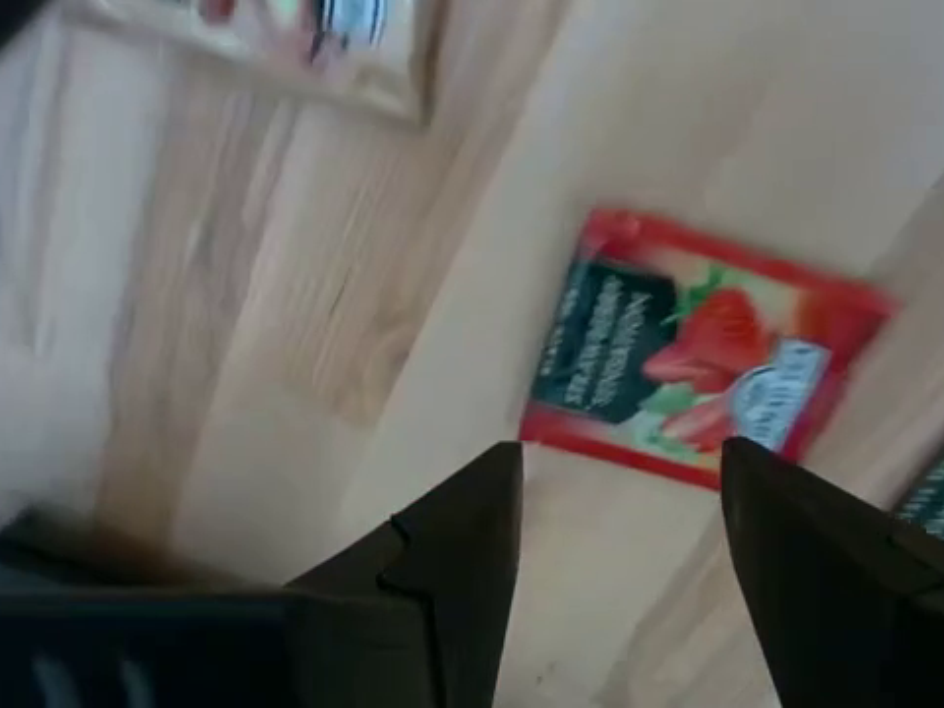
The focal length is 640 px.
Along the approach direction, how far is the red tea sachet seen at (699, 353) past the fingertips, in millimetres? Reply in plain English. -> Moving straight along its axis, the tool tip reaches the level of the red tea sachet seen at (699, 353) after 55 mm.
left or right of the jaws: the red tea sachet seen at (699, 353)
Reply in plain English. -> To bring the tool in line with the red tea sachet seen at (699, 353), nudge it right.
